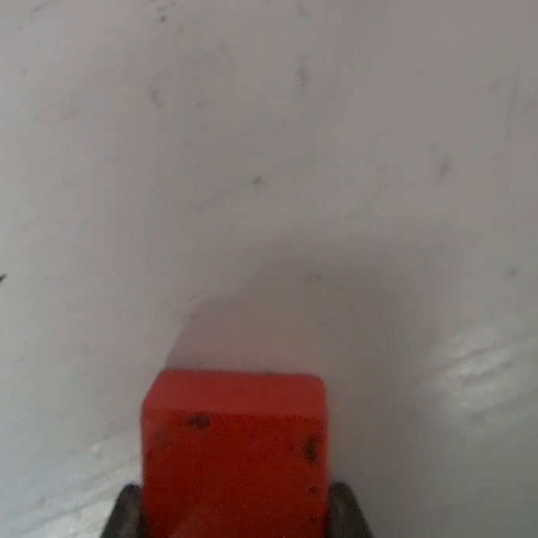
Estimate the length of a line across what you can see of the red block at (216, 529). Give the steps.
Actual size ≈ 2.8 cm
Opposite edges: (147, 529), (323, 529)
Apparent size = 323 − 147 = 176 px
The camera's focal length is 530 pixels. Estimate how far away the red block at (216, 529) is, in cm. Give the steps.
Distance = focal length × actual size ÷ apparent size = 530 × 2.8 ÷ 176 = 8.4 cm
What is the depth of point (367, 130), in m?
0.089
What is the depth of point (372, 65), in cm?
8.7
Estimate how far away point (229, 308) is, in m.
0.095
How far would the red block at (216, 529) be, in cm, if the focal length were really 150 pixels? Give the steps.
Distance = focal length × actual size ÷ apparent size = 150 × 2.8 ÷ 176 = 2.4 cm
